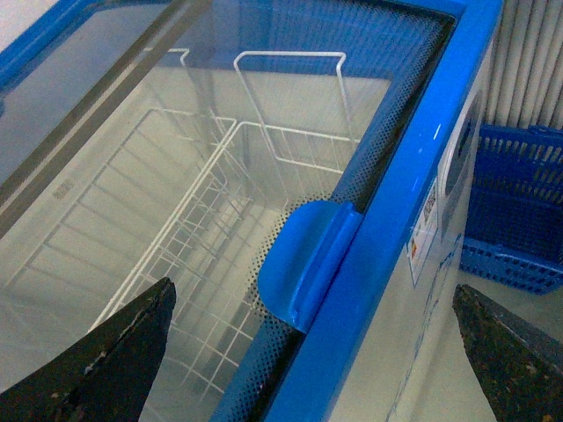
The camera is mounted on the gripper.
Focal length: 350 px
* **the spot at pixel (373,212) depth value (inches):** 7.9
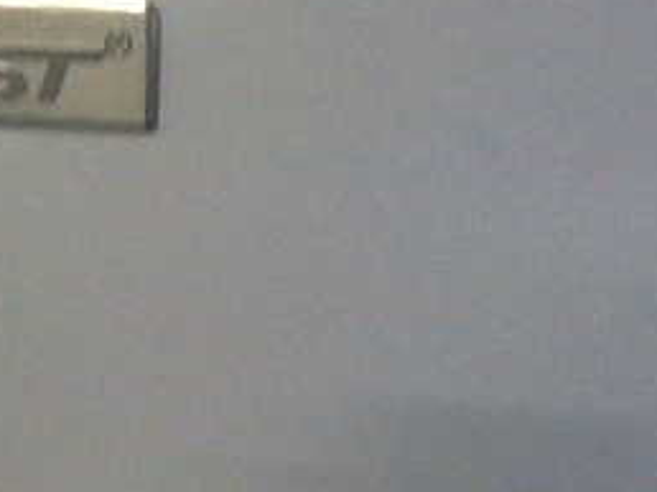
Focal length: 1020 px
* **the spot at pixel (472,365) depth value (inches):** 8.6
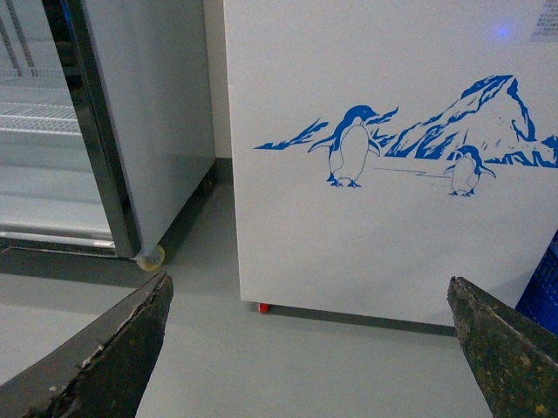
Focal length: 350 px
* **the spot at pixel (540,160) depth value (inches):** 18.6
